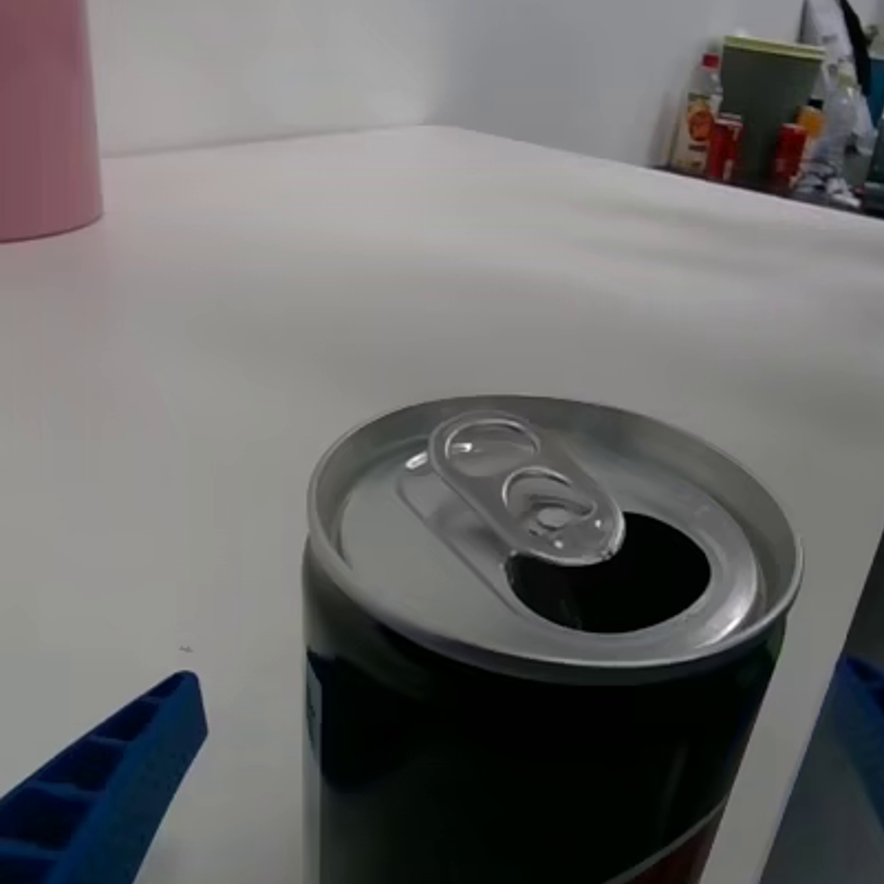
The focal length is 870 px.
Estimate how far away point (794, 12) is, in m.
2.025
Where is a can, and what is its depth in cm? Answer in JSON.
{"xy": [541, 750], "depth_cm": 7.5}
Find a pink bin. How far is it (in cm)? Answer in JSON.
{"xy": [45, 3], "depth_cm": 44.0}
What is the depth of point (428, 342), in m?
0.410
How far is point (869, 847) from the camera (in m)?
1.199
